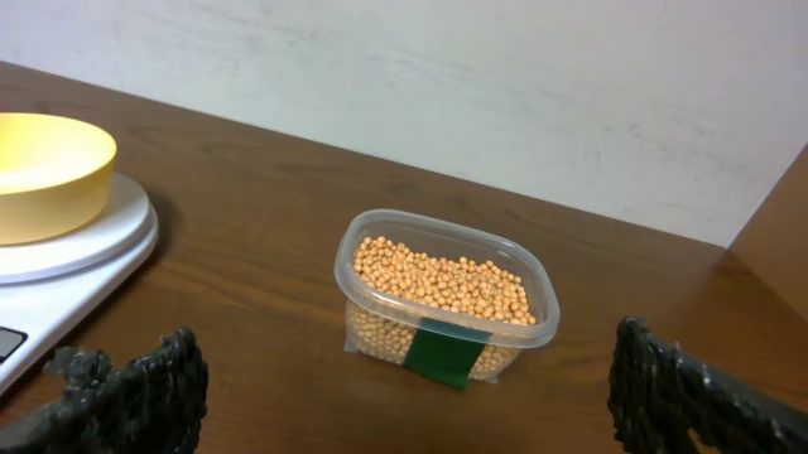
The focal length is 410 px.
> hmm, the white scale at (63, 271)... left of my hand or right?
Going by the photo, left.
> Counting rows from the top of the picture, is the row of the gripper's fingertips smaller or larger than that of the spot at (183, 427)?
The row number is smaller for the gripper's fingertips.
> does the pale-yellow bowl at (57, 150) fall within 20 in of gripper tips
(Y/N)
Y
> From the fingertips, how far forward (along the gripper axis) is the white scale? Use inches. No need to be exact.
Approx. 6 in.
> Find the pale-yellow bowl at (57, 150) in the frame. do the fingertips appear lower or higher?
The fingertips are lower in the frame.
